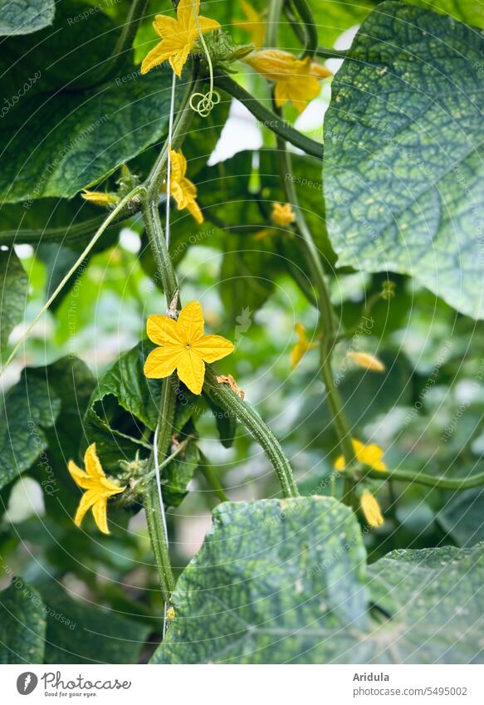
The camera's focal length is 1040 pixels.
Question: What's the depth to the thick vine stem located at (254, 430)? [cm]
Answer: 48.6cm

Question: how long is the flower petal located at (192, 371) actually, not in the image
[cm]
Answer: 2.1cm

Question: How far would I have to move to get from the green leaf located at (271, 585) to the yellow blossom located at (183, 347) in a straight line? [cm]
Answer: 11.9cm

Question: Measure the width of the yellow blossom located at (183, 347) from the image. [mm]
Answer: 38mm

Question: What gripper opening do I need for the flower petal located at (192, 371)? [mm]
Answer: 13mm

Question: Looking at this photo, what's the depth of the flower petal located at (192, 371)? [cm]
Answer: 49.7cm

